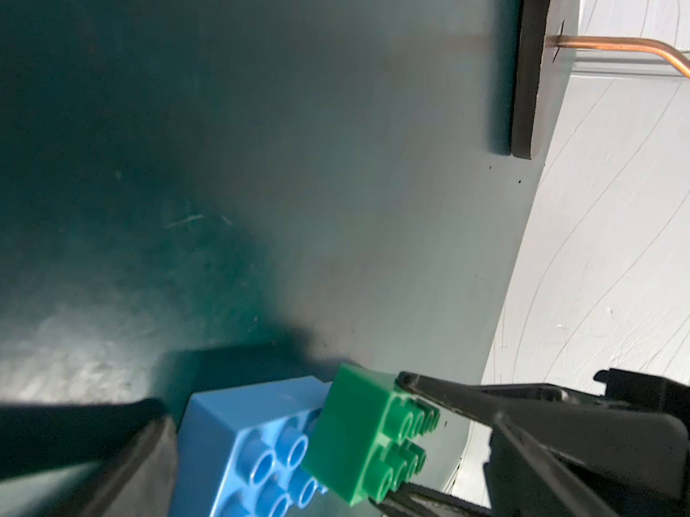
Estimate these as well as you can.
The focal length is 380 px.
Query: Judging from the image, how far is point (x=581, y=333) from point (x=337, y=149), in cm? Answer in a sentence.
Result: Taking depth into account, point (x=581, y=333) and point (x=337, y=149) are 69.2 cm apart.
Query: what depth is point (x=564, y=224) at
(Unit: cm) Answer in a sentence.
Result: The estimated depth of point (x=564, y=224) from the camera is 68.0 cm.
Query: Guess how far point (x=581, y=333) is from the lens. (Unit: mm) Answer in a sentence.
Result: Relative to the camera, point (x=581, y=333) sits at a depth of 662 mm.
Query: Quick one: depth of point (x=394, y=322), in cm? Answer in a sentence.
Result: From the viewpoint of this photo, point (x=394, y=322) is 21.2 cm away.
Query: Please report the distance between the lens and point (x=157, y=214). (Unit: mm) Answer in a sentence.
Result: The distance between the lens and point (x=157, y=214) is 75 mm.
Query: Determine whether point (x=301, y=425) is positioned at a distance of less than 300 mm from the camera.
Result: yes
